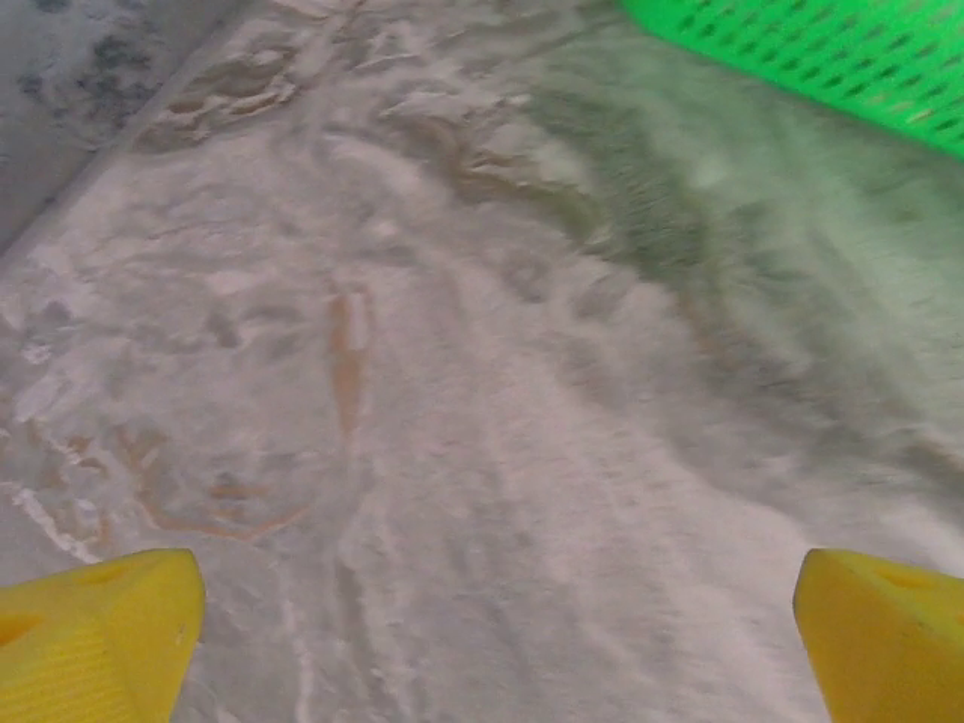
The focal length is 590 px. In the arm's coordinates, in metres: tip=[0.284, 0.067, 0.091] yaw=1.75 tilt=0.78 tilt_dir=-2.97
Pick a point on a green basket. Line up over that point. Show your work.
Green basket: pixel (881, 61)
Where the gripper would land: (497, 578)
Error right in the image ~ 0.114 m
Error up in the image ~ 0.143 m
Image right, in the arm's axes = (cos(yaw), sin(yaw)) = (cos(1.75), sin(1.75)) = (-0.178, 0.984)
Image up, in the arm's axes = (-sin(yaw), cos(yaw)) = (-0.984, -0.178)
Move = error right * image right + error up * image up = 0.114 * (-0.178, 0.984) + 0.143 * (-0.984, -0.178) = (-0.161, 0.087) m
Target = tip + move = (0.284, 0.067) + (-0.161, 0.087) = (0.123, 0.154) m
Length of the move = sqrt((-0.161)**2 + 0.087**2) = 0.183 m
Lined up before moving (within 0.02 m)? 0.183 >= 0.02, so no
